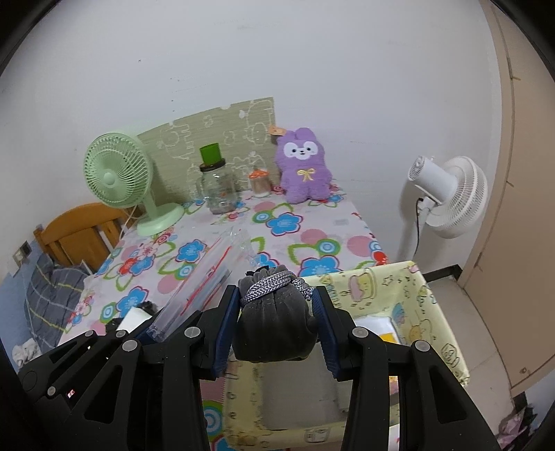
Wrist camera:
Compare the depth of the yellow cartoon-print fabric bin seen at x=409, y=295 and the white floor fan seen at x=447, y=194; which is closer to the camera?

yellow cartoon-print fabric bin

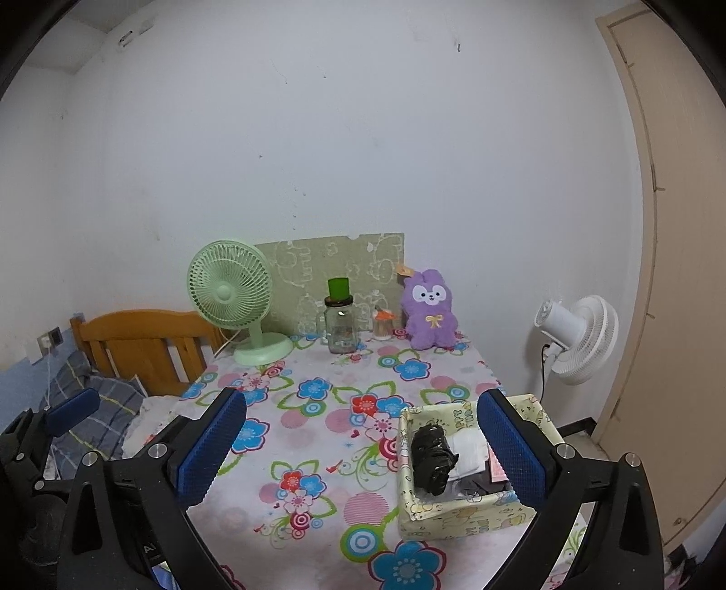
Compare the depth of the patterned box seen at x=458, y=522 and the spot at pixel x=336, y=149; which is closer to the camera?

patterned box seen at x=458, y=522

